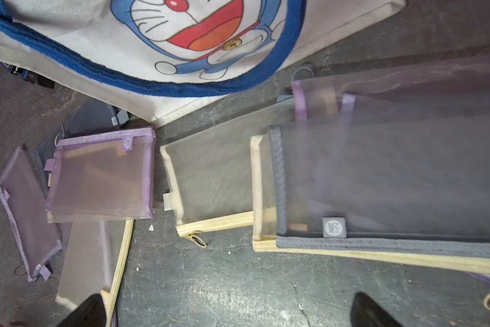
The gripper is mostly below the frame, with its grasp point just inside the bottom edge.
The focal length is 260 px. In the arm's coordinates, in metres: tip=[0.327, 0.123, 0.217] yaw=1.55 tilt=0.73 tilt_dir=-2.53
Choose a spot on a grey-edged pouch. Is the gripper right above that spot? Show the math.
Grey-edged pouch: at (419, 185)
Where the gripper would land: (311, 237)
Offset right in the image ≈ 0.093 m
Offset up in the image ≈ 0.048 m
Image right, in the arm's axes = (cos(yaw), sin(yaw)) = (cos(1.55), sin(1.55)) = (0.021, 1.000)
Image up, in the arm's axes = (-sin(yaw), cos(yaw)) = (-1.000, 0.021)
Move = offset right * image right + offset up * image up = 0.093 * (0.021, 1.000) + 0.048 * (-1.000, 0.021) = (-0.046, 0.094) m
New position = tip + move = (0.327, 0.123) + (-0.046, 0.094) = (0.281, 0.217) m
Distance to move = sqrt((-0.046)^2 + 0.094^2) = 0.105 m
Lined up (within 0.02 m)? 0.105 >= 0.02, so no
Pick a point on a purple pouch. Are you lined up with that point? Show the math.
Purple pouch: at (101, 173)
Where the gripper would land: (311, 237)
Offset right in the image ≈ -0.307 m
Offset up in the image ≈ 0.067 m
Image right, in the arm's axes = (cos(yaw), sin(yaw)) = (cos(1.55), sin(1.55)) = (0.021, 1.000)
Image up, in the arm's axes = (-sin(yaw), cos(yaw)) = (-1.000, 0.021)
Move = offset right * image right + offset up * image up = -0.307 * (0.021, 1.000) + 0.067 * (-1.000, 0.021) = (-0.073, -0.306) m
New position = tip + move = (0.327, 0.123) + (-0.073, -0.306) = (0.254, -0.183) m
Distance to move = sqrt((-0.073)^2 + (-0.306)^2) = 0.315 m
Lined up (within 0.02 m)? 0.315 >= 0.02, so no
